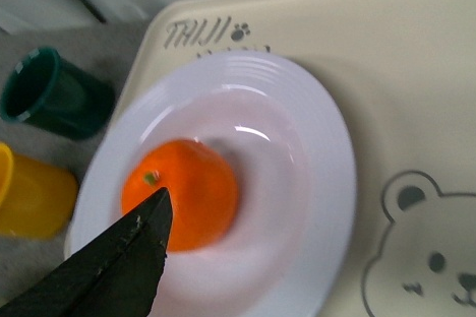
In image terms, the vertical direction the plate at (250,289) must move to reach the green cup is up.
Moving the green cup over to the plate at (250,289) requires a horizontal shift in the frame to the right.
